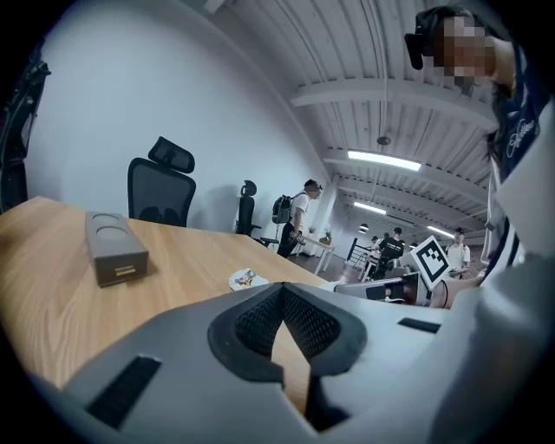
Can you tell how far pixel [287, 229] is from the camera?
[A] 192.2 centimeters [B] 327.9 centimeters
A
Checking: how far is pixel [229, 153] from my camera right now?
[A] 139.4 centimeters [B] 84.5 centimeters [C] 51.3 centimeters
A
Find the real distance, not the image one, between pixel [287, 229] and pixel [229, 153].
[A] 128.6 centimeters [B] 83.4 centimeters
A
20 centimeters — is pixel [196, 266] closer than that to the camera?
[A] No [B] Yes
A
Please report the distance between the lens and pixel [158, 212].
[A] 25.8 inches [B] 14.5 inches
A
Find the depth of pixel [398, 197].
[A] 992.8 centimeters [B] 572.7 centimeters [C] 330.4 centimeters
C
